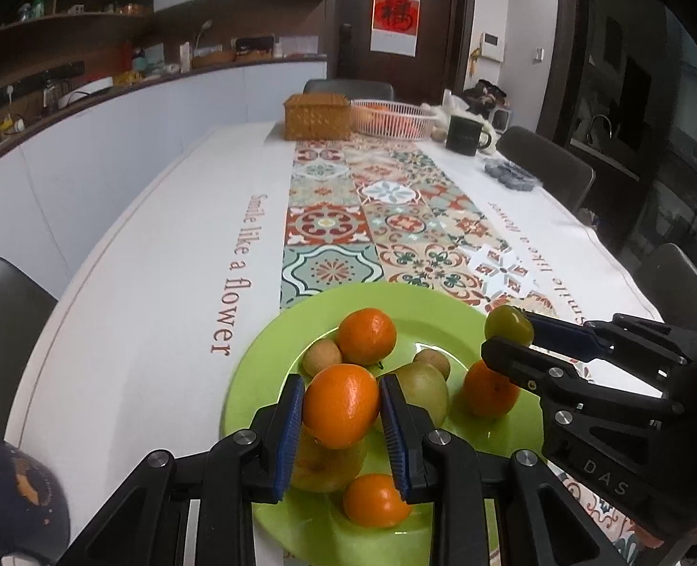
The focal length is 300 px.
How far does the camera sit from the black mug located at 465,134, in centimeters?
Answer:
63.9
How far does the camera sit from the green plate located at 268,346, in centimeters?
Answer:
19.5
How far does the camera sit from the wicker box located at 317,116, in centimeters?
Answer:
60.8
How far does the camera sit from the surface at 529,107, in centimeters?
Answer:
138.3
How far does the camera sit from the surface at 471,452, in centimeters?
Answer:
6.7
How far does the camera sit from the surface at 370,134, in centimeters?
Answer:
71.2
